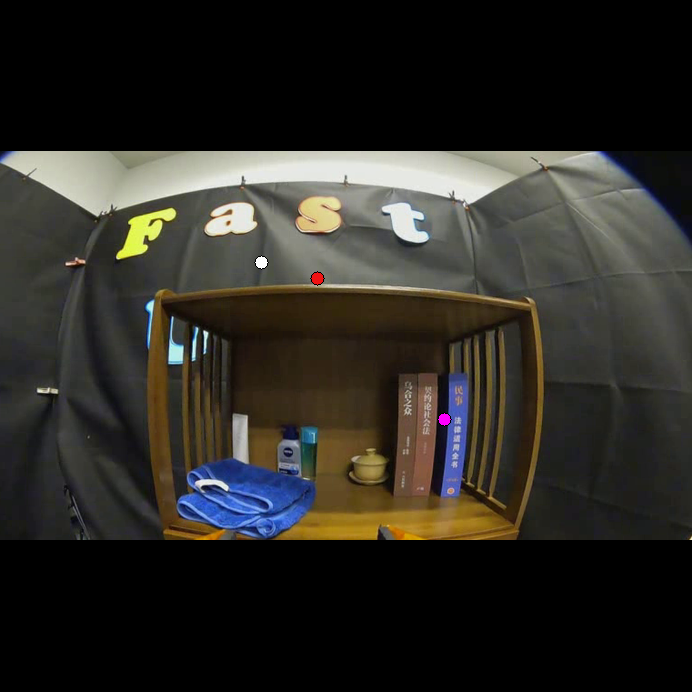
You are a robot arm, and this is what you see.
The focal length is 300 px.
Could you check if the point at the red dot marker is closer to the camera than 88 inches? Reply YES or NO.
YES
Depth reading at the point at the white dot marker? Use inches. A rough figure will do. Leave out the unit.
46
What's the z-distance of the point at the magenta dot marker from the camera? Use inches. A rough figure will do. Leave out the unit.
21
